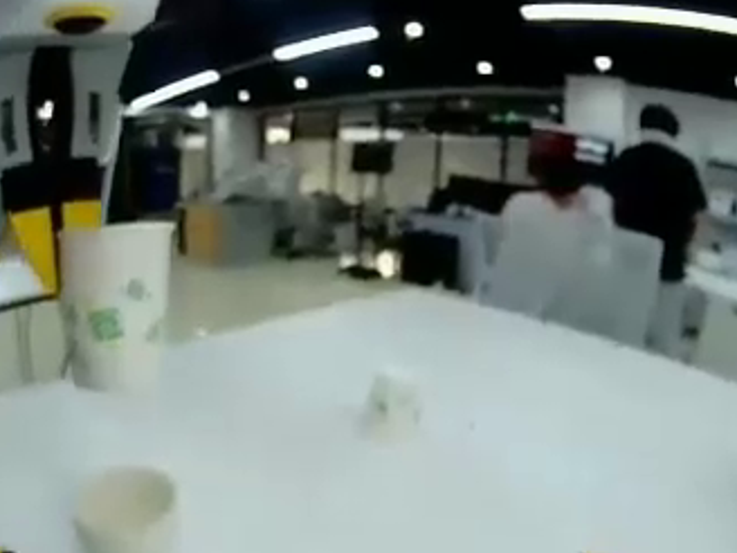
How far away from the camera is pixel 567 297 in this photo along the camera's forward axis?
112.4 centimetres

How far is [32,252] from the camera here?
0.187 m

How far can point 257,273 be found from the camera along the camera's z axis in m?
5.261

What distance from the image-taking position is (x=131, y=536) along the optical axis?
0.215 m

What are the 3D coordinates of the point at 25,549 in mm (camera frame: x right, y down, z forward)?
(-286, 226, 276)

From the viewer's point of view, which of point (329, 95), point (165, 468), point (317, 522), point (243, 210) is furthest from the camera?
point (329, 95)

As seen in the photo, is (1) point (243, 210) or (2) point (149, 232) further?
(1) point (243, 210)

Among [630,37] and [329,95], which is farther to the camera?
[329,95]

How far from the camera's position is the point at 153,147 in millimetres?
5579

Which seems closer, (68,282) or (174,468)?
(68,282)

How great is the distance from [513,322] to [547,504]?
701 millimetres

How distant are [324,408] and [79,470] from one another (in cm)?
32.0

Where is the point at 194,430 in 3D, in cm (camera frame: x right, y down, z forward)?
(-20.6, 18.3, 52.0)

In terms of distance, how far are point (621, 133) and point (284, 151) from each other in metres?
4.207

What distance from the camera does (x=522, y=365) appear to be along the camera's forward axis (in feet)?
2.700

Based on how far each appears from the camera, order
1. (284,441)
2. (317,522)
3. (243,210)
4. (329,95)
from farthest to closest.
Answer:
(329,95) > (243,210) > (284,441) > (317,522)

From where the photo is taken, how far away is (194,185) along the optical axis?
5.887 meters

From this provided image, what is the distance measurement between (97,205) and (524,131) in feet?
19.524

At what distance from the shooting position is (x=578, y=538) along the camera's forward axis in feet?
1.229

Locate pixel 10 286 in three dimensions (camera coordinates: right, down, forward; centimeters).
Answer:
(-57.9, -0.5, 62.0)

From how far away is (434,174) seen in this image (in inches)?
235.70

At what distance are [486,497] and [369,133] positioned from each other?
6.045 meters

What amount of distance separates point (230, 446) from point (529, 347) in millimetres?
654
